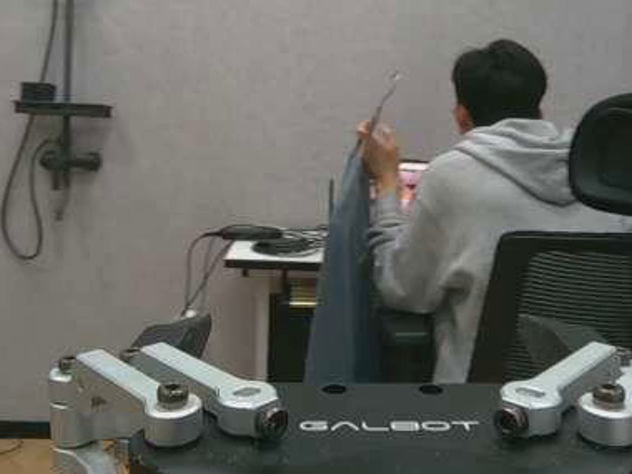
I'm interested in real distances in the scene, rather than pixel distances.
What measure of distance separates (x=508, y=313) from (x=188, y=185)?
1469 mm

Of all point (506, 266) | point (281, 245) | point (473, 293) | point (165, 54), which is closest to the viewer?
point (506, 266)

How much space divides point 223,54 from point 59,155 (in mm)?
622

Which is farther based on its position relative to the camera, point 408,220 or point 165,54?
point 165,54

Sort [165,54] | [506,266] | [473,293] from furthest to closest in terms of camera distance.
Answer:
[165,54]
[473,293]
[506,266]

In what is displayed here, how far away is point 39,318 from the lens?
2260 mm

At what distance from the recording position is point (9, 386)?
2.295 m

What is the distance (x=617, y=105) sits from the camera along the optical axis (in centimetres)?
83.8

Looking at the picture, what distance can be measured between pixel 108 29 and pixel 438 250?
4.772 ft

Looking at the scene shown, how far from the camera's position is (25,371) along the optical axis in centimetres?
228.8

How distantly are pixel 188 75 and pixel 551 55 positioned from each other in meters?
1.220

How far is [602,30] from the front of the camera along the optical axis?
2.135m

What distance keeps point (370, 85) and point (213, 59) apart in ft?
1.733

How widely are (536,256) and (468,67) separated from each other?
0.557 meters

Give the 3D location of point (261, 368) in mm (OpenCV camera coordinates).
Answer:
(-162, 397, 2033)

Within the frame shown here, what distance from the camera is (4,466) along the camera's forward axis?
2131mm

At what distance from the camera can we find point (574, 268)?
35.41 inches

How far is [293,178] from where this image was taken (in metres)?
2.200

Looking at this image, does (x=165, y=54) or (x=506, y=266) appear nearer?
(x=506, y=266)

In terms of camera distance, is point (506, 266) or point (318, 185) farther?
point (318, 185)

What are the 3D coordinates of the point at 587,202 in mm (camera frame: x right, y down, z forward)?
(385, -50, 908)

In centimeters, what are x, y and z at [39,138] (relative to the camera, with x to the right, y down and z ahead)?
(-91.6, -32.7, 215.9)

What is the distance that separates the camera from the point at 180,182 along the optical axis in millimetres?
2195
